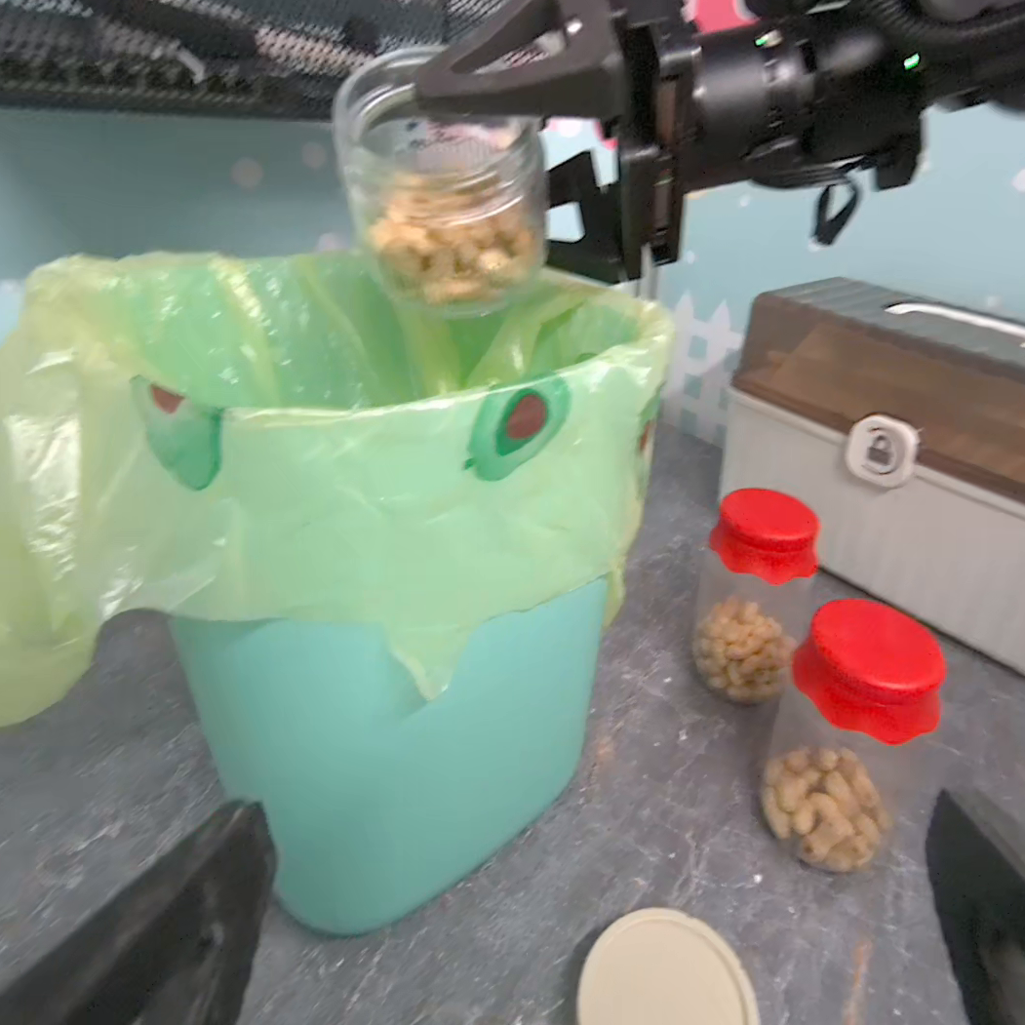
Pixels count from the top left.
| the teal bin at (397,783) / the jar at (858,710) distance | 21.2 cm |
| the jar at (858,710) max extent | 13.8 cm |
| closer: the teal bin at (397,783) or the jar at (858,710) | The teal bin |
